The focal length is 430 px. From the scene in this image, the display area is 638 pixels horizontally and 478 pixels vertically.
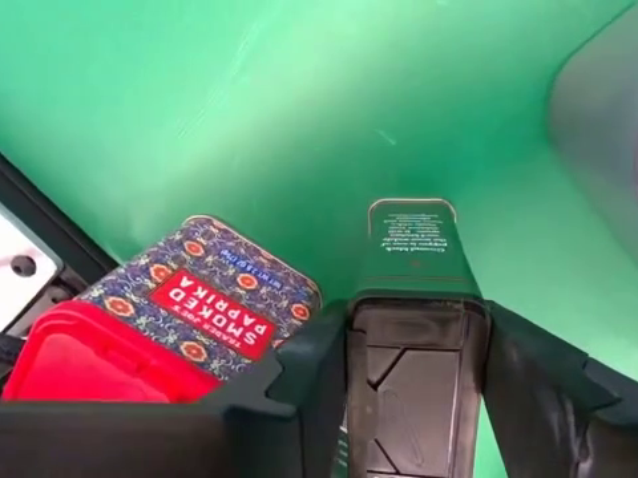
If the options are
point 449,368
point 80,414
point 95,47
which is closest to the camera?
point 80,414

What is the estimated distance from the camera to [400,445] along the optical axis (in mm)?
93

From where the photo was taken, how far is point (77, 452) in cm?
3.9

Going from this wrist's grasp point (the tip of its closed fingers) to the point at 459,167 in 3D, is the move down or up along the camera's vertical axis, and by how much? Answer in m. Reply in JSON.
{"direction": "up", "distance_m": 0.046}

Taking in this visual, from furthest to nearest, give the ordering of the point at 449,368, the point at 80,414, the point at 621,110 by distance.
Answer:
the point at 621,110, the point at 449,368, the point at 80,414

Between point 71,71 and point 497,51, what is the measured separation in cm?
15.6

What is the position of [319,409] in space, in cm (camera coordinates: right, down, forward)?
(0.0, 2.9, 7.4)

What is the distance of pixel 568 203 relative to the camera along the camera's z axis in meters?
0.152

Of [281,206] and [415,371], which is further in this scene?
[281,206]

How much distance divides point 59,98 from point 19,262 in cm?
6.5

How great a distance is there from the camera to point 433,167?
0.157 m

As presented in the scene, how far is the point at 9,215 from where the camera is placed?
0.173 metres

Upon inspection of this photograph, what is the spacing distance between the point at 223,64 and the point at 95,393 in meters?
0.114

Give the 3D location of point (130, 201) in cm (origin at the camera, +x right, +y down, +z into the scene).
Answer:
(-7.7, -1.6, 18.6)

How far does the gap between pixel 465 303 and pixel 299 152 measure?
3.94 inches

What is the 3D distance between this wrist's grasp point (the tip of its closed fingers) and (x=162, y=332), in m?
0.062

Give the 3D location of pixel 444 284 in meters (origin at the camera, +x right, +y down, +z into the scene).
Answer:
(0.027, 0.010, 0.091)

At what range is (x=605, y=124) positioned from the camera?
0.139 meters

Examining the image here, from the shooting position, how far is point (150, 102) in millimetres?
170

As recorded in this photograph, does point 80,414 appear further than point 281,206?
No

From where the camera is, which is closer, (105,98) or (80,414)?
(80,414)

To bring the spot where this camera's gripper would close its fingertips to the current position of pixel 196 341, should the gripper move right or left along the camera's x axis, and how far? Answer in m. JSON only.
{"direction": "left", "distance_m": 0.054}

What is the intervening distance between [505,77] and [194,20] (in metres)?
0.110

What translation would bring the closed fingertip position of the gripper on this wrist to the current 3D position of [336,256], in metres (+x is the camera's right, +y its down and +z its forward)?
(-0.013, -0.013, 0.069)

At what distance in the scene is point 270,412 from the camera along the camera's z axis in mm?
55

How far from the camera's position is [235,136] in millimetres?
168
